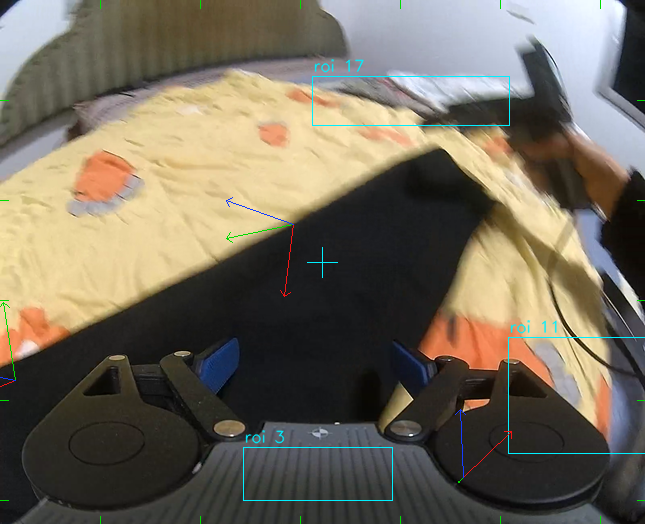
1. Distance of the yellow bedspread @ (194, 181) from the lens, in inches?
From where the picture was taken, the yellow bedspread @ (194, 181) is about 12.1 in away.
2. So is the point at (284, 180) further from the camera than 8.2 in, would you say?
Yes
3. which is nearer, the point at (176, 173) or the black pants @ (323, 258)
Of the black pants @ (323, 258) and the point at (176, 173), the one nearer the lens is the black pants @ (323, 258).
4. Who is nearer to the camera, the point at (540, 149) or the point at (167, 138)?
In the comparison between the point at (540, 149) and the point at (167, 138), the closer to the camera is the point at (540, 149).
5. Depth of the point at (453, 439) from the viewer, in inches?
The estimated depth of the point at (453, 439) from the camera is 2.1 in.
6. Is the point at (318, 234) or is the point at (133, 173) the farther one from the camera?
Comparing the point at (318, 234) with the point at (133, 173), the object at greater depth is the point at (133, 173).
